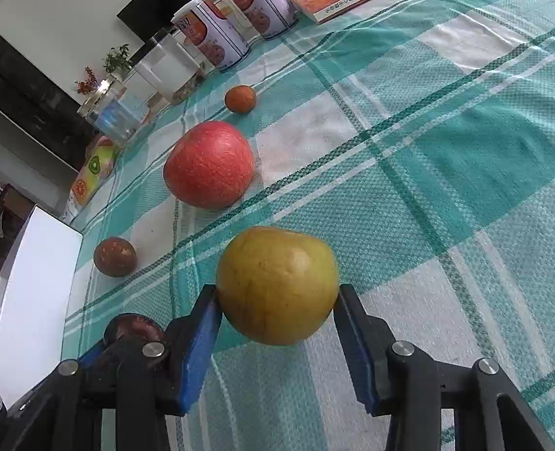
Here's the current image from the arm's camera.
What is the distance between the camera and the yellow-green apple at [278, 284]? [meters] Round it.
0.10 m
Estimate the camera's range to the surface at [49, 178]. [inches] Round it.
139 in
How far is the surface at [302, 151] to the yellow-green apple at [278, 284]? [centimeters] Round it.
14 cm
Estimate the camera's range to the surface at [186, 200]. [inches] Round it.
8 in
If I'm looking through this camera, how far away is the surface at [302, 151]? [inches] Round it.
8 in
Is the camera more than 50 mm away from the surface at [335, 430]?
yes
